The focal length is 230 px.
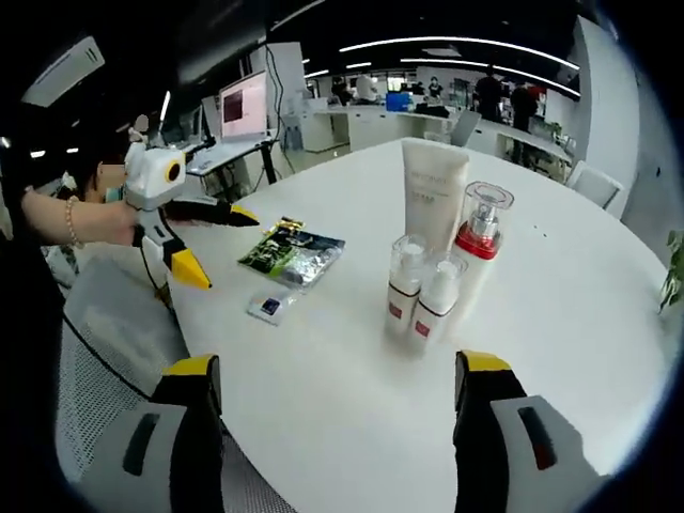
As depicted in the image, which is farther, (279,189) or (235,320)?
(279,189)

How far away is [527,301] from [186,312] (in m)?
0.520

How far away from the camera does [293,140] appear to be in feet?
12.250

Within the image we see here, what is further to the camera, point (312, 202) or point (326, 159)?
point (326, 159)

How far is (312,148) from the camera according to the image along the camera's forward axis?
3.519 m

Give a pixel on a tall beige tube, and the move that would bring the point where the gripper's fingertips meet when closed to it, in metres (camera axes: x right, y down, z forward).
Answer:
[433,193], offset (0.071, -0.110, 0.049)

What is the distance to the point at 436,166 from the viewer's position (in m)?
0.162

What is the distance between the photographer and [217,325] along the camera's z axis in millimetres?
277

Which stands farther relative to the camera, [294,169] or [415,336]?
[294,169]

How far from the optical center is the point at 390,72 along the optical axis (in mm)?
4045

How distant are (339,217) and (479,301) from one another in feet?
0.996

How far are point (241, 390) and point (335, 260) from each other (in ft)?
0.761

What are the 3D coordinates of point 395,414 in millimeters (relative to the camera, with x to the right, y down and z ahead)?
(56, 150, 173)

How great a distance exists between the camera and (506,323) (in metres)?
0.222

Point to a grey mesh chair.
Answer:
[96,385]

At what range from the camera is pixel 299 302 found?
0.971ft

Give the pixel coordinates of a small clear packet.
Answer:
(268, 307)

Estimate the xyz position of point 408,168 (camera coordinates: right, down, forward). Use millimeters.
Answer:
(63, -78, 181)

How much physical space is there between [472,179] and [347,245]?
481 millimetres

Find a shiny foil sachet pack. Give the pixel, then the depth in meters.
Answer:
(292, 252), 0.373 meters

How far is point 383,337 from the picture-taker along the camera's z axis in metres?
0.244

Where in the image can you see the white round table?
(599, 310)
